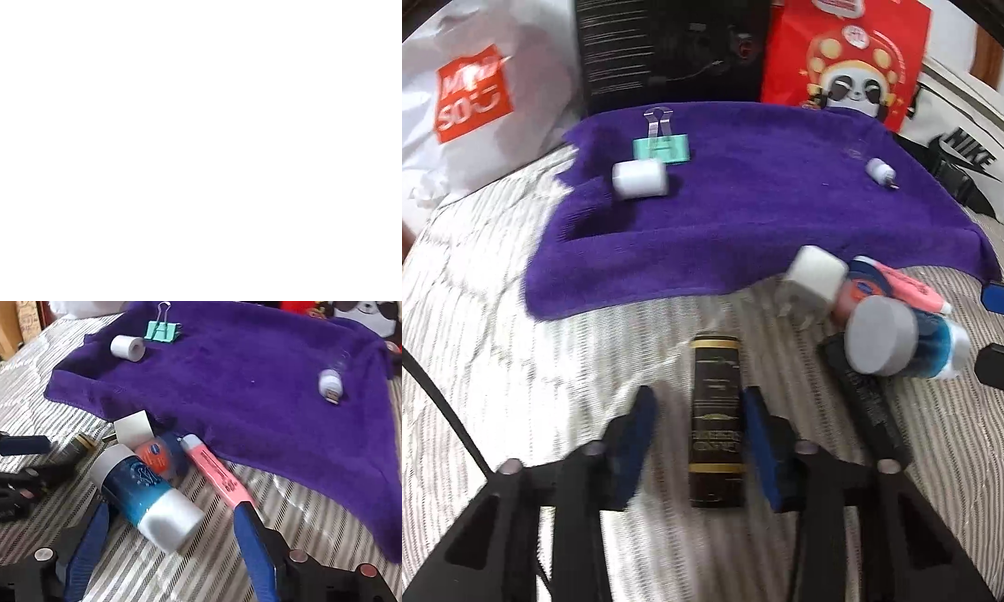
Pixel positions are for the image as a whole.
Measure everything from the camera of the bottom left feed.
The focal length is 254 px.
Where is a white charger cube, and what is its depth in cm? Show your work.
Position in the image: (131, 428)
Opposite edges: (117, 438), (150, 425)
Span in pixels = √((150 − 117)² + (438 − 425)²) = 35 px
Real span ≈ 2.8 cm
Distance from the camera = focal length × real span / span in pixels = 254 × 2.8 / 35 = 20.3 cm
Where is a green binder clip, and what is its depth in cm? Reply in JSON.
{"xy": [162, 332], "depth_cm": 30.3}
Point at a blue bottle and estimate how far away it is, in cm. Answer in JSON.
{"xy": [150, 490], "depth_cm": 14.7}
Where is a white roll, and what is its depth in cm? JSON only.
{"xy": [127, 348], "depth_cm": 27.1}
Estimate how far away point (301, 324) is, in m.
0.259
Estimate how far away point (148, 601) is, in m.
0.138
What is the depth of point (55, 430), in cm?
24.9
